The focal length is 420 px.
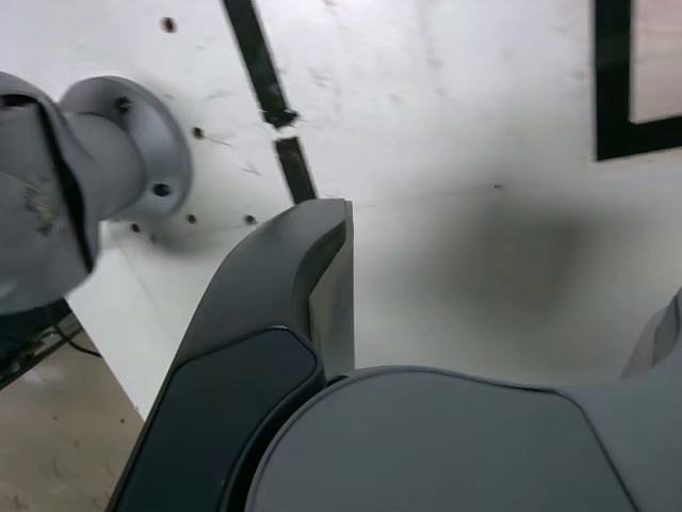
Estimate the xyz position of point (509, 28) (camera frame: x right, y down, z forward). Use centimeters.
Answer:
(8.9, -11.7, 21.2)

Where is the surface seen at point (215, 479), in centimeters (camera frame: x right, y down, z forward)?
(-1.7, 3.1, 5.7)

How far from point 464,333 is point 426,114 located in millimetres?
161

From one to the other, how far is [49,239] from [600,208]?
309 millimetres

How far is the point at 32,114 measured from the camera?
0.205m

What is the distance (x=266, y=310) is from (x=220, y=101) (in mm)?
234

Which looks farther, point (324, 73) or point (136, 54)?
point (136, 54)

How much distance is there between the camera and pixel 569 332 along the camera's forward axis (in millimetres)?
286

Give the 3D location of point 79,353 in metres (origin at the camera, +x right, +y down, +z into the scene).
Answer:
(-0.884, 0.332, 1.413)

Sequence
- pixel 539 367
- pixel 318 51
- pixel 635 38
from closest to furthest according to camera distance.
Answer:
pixel 635 38 → pixel 318 51 → pixel 539 367

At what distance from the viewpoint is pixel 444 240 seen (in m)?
0.279

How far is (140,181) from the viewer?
0.293 m

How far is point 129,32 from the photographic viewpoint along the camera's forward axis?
0.269 meters

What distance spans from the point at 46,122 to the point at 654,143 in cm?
32.0

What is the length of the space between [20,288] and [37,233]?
0.030m

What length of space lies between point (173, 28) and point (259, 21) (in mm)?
60

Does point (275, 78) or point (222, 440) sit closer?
point (222, 440)

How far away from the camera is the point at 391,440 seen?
0.055 metres

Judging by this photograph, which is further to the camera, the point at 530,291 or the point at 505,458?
the point at 530,291

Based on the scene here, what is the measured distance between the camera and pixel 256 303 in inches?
3.22

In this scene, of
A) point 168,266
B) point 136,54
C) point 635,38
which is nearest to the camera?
point 635,38

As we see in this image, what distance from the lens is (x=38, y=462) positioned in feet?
6.295

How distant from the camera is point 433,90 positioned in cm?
23.6
